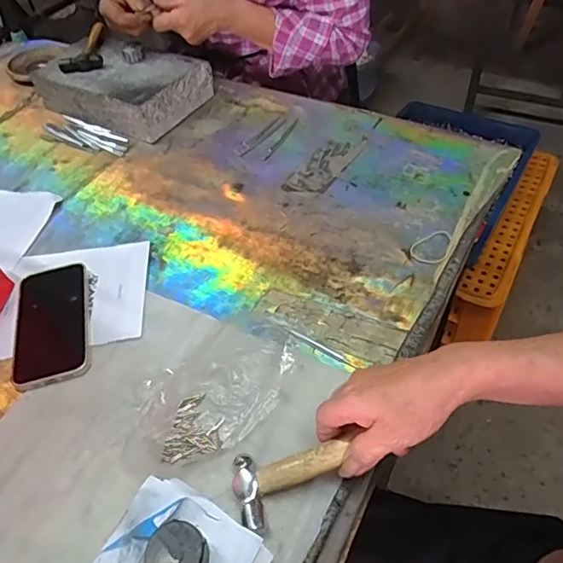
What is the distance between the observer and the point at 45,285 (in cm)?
56.2

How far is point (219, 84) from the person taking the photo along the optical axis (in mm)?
828

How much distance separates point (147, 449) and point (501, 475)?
0.726 m

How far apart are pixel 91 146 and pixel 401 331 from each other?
51.5 cm

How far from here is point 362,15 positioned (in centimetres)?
79.8

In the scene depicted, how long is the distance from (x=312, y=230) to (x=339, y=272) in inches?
2.93

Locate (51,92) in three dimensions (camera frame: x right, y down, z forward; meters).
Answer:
(-0.350, -0.288, 0.784)

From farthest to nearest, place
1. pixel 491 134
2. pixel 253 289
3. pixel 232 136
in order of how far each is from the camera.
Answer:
1. pixel 491 134
2. pixel 232 136
3. pixel 253 289

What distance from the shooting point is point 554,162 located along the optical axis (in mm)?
1047

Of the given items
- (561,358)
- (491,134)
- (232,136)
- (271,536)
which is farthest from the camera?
(491,134)

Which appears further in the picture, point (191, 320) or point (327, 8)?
point (327, 8)

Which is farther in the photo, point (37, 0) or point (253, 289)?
point (37, 0)

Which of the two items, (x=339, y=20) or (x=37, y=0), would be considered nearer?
(x=339, y=20)

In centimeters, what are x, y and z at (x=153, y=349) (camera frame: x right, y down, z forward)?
(-12.6, 6.7, 50.6)

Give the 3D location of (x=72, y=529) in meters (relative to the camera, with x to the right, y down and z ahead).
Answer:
(-0.163, 0.193, 0.402)

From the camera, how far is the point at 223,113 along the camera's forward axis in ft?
2.582

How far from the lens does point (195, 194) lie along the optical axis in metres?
0.661

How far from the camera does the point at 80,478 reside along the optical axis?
1.405 ft

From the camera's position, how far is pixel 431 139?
0.692 m

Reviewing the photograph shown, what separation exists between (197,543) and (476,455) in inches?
29.40

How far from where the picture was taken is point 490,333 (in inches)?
35.41

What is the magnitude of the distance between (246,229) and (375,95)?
45.85 inches

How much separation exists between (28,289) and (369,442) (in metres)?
0.404
